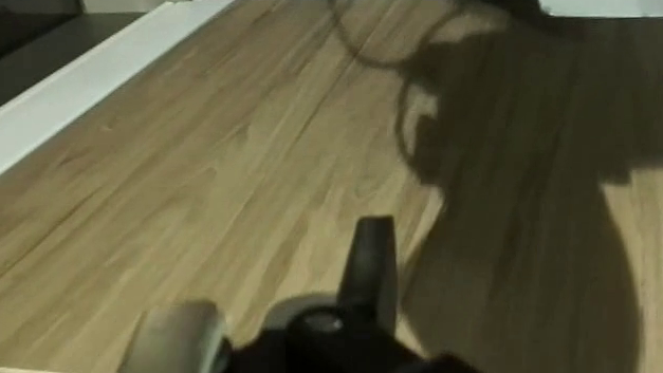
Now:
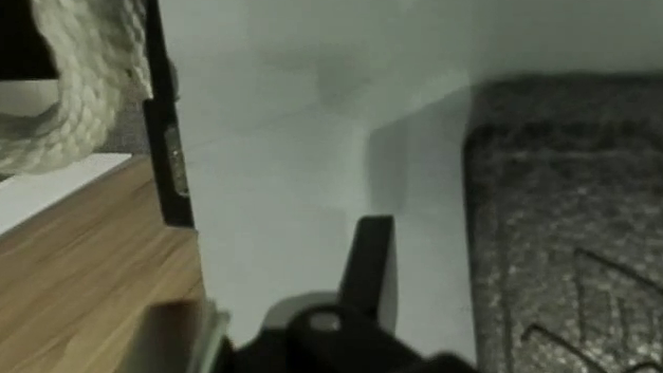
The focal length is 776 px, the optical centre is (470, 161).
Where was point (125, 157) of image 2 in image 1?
[230, 0]
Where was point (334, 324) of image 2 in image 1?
on the gripper
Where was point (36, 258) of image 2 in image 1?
[191, 76]
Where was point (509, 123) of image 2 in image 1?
out of view
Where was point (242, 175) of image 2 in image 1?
out of view
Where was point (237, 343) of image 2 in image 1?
on the gripper
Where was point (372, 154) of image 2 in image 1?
out of view
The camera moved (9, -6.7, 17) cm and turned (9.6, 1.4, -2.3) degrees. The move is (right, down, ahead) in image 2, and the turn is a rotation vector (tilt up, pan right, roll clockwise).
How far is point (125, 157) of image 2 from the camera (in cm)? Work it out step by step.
In image 1: (230, 0)
Lens distortion: small
Corrected for the turn = (230, 0) rotated by (-9.6, -1.4, 2.3) degrees = (218, 122)
Disparity in x = 218 − 125 = 93 px
Pixels from centre = 218 − 470 = -252 px
Depth = (focal length × move right − pixels from centre × move ahead) / disparity = (776 × 9 − (-252) × 17) / 93 = (6984 − (-4284)) / 93 = 11268 / 93 = 121.2 cm
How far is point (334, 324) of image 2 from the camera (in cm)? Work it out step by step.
In image 1: it moves with the camera, so can't triangulate
Depth by eye ≈ 11.2 cm
